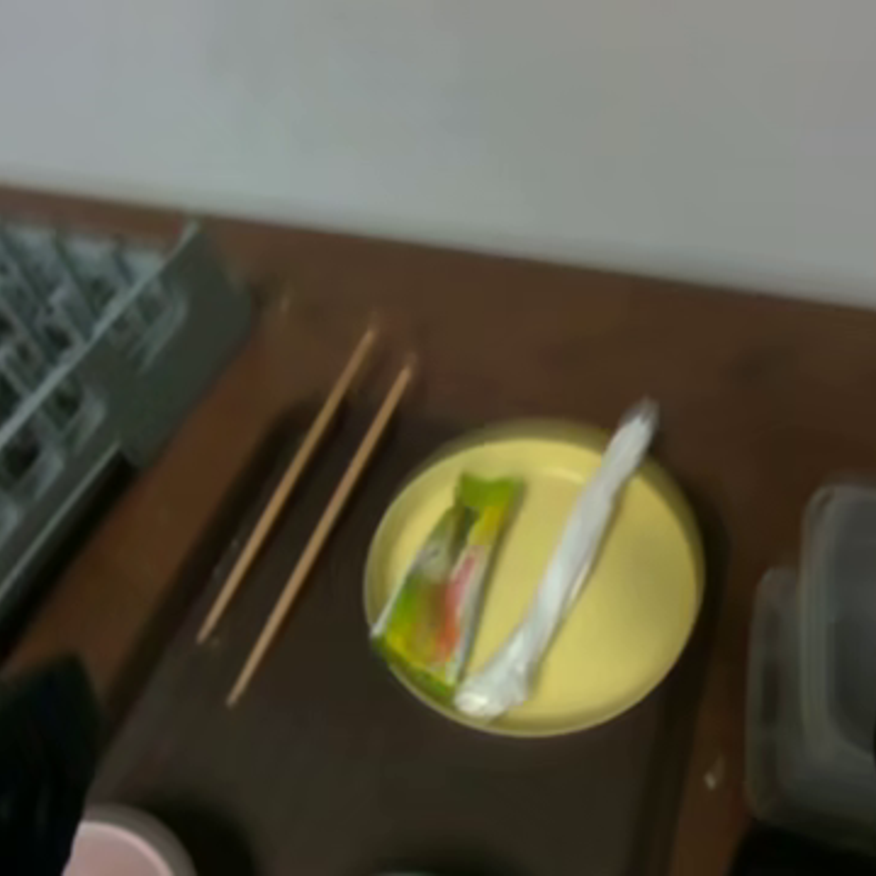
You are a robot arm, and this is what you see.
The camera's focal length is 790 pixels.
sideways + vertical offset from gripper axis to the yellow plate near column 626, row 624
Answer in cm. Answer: 8.1 centimetres to the right and 20.6 centimetres down
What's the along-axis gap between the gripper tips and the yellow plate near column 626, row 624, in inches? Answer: approximately 11.2 inches
